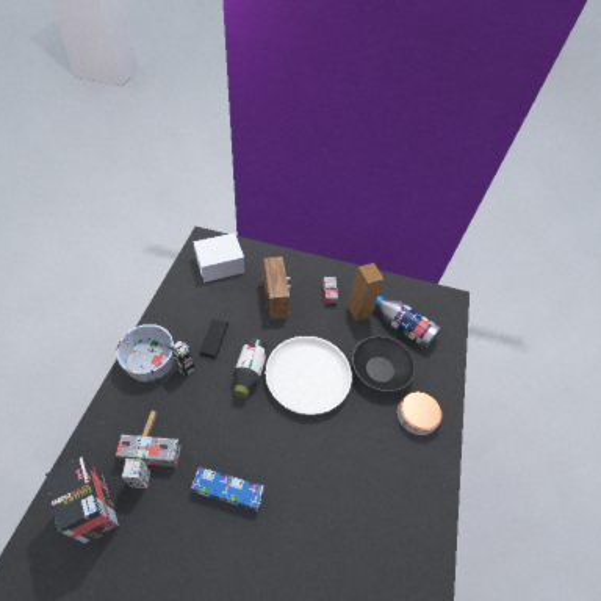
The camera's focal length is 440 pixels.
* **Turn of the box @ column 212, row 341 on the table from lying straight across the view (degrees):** 79
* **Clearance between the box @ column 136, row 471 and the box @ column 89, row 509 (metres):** 0.039
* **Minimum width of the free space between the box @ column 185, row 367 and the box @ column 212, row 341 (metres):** 0.031
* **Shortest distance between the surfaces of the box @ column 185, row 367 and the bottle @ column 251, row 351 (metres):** 0.093
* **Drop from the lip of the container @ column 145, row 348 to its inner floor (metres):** 0.049
